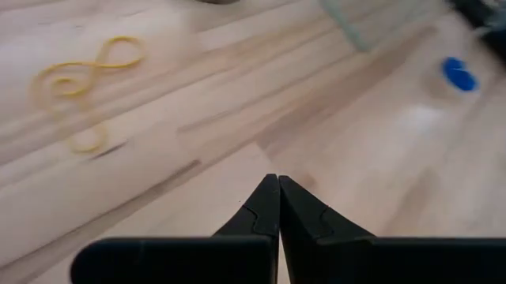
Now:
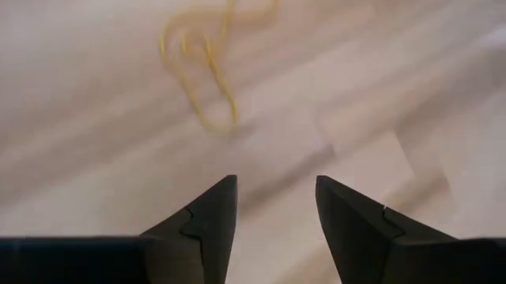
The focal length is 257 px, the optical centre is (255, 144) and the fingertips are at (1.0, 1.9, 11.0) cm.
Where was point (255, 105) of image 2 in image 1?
[123, 129]
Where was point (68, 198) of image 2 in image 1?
out of view
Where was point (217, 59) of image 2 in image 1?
[85, 97]
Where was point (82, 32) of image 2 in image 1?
out of view
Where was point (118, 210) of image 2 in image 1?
out of view
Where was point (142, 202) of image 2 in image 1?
out of view
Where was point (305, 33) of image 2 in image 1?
[169, 74]
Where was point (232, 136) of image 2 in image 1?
[99, 156]
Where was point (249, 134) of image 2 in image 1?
[117, 153]
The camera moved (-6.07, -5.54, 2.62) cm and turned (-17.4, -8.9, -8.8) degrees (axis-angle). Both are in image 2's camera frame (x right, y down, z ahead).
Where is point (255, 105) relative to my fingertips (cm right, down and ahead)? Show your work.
Same point in image 1: (123, 129)
Lens distortion: small
Corrected for the turn = (123, 129) rotated by (17.4, 8.9, 8.8) degrees = (172, 33)
Parallax in x = 172 - 255 = -83 px
Pixels from centre = 172 - 255 = -83 px
Depth = (focal length · move right - pixels from centre · move ahead) / parallax = (257 · (-6.07) - (-83) · 2.62) / (-83) = (-1559.99 - (-217.46)) / (-83) = -1342.53 / (-83) = 16.2 cm
Right of the camera = (x - centre x) · depth / focal length = (255 - 255) · 16.2 / 257 = 0.0 cm
Down from the camera = (y - centre y) · depth / focal length = (105 - 144) · 16.2 / 257 = -2.5 cm
From the fingertips = (right, down, depth) - fingertips = (0.0, -2.5, 16.2) - (1.0, 1.9, 11.0) = (-1.0, -4.4, 5.2) cm
If I closed now, would that point be between the fingertips? no
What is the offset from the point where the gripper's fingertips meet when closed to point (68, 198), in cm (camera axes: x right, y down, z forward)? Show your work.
Same point in image 1: out of view, so can't triangulate
Depth ≈ 13.0 cm
Right of the camera ≈ -9.6 cm
Down from the camera ≈ 2.8 cm
From the fingertips = (right, down, depth) - fingertips = (-9.6, 2.8, 13.0) - (1.0, 1.9, 11.0) = (-10.6, 0.9, 2.0) cm
If I closed now, would that point be between the fingertips? no
